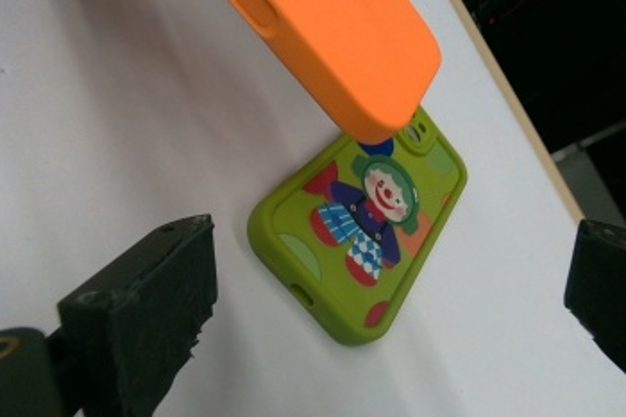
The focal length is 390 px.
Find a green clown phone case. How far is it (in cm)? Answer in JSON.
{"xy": [346, 226], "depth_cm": 17.3}
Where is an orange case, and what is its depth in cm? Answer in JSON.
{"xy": [347, 36], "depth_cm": 10.8}
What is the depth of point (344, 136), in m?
0.195
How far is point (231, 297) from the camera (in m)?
0.141
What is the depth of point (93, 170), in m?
0.129
